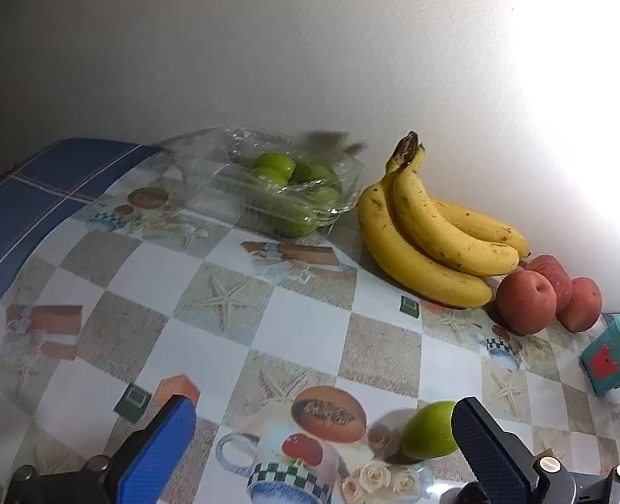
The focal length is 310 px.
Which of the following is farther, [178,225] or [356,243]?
[356,243]

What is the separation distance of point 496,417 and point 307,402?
17.0 centimetres

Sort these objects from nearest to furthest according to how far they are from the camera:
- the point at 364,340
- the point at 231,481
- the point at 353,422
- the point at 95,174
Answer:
the point at 231,481 < the point at 353,422 < the point at 364,340 < the point at 95,174

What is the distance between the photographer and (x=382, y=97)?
33.6cm

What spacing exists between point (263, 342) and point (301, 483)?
0.105m

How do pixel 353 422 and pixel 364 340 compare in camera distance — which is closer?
pixel 353 422

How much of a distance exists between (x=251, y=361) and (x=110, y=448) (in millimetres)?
119

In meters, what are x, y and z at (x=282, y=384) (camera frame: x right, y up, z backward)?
(-0.020, -0.090, -0.199)

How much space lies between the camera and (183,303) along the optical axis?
0.749 ft

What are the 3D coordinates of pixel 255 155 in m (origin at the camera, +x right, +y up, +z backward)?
(-0.068, 0.124, -0.377)

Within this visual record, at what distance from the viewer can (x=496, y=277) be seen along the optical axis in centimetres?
35.6

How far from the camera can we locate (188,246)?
0.902 ft

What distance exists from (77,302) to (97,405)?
9.5cm

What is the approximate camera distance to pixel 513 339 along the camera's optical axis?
281 millimetres

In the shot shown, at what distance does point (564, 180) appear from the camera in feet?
1.029

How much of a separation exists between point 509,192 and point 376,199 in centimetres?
20.6

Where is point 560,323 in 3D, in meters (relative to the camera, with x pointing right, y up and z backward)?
(0.360, -0.085, -0.331)

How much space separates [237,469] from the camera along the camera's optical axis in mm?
149

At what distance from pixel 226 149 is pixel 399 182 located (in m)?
0.216

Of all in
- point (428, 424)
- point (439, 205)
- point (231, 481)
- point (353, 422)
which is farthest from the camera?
point (439, 205)

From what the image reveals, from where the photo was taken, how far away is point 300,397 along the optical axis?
19.5cm

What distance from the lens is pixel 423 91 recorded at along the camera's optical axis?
317 mm

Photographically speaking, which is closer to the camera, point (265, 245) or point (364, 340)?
point (364, 340)
